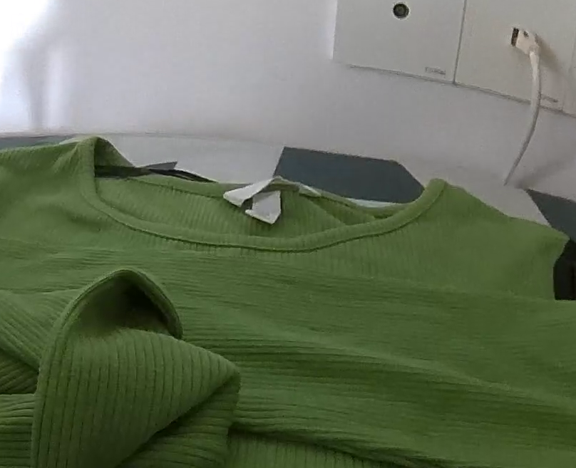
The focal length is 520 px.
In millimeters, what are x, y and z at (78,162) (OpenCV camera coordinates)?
(-125, -47, 305)

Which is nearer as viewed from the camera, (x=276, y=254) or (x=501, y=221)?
(x=276, y=254)

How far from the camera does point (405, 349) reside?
0.20 meters

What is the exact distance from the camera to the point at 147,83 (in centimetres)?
37.1

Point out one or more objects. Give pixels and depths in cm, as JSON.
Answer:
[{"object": "sleeve", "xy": [111, 383], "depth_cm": 12.6}, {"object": "sweater", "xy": [311, 312], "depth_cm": 20.9}]

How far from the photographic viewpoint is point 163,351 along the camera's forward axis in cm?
14.1

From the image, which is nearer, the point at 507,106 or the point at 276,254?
the point at 276,254

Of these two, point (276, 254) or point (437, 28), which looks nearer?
point (276, 254)

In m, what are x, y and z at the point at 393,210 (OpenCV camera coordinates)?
(0.060, -0.015, 0.302)

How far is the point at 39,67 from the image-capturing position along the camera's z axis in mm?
364

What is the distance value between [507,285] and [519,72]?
183 millimetres

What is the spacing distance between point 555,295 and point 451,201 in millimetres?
86

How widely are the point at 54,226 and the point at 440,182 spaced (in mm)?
221

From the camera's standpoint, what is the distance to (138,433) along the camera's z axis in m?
0.13

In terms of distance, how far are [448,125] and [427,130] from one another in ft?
0.05

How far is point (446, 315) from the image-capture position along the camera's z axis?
21.5 centimetres

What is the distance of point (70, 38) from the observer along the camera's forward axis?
354 mm

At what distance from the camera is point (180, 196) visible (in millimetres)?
294
